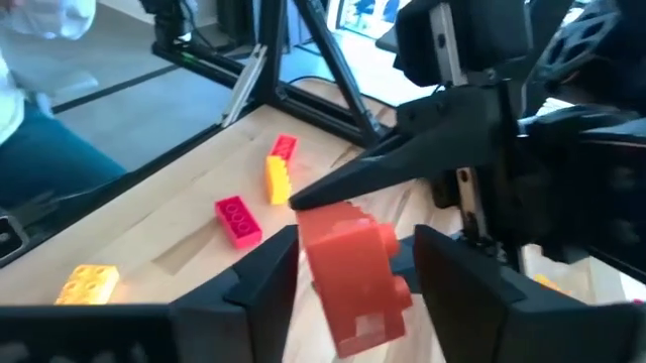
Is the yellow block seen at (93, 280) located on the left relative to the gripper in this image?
Yes.
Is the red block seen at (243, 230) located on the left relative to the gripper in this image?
Yes.
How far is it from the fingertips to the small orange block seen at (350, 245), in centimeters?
1.3
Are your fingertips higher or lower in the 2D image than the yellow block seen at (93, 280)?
Higher.
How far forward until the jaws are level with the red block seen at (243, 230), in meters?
0.236
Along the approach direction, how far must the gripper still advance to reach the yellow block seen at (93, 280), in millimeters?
151
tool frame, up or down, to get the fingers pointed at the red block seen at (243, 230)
down
